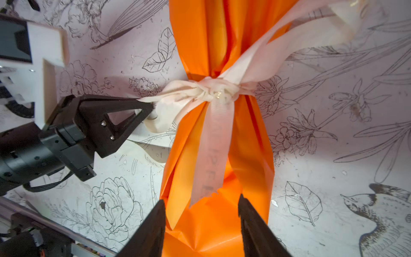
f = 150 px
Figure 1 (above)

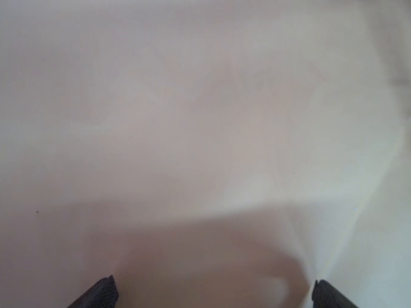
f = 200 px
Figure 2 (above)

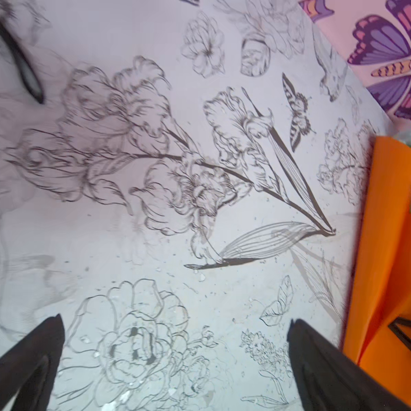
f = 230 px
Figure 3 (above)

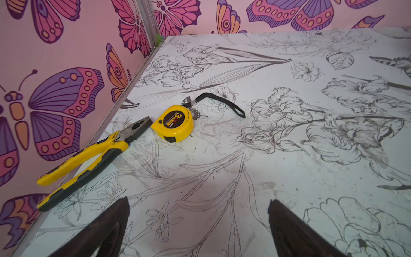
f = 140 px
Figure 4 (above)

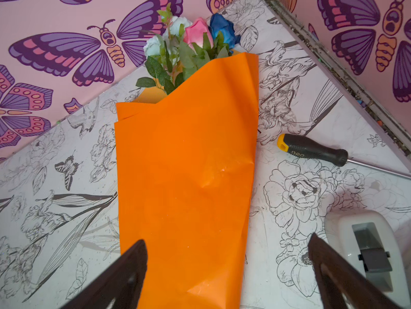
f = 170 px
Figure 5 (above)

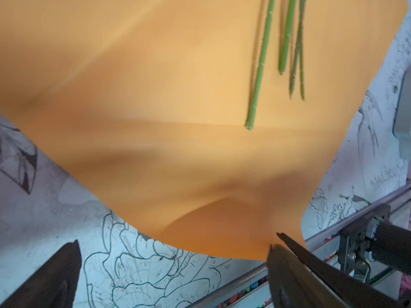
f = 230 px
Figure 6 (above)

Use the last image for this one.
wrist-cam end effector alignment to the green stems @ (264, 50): 84 mm right, then 57 mm up.
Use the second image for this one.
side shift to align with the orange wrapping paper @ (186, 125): 13 mm left.
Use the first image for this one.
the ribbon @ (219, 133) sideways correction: 16 mm right.
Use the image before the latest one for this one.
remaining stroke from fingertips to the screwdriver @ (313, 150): 162 mm.
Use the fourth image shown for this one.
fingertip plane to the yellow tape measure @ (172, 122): 136 mm.
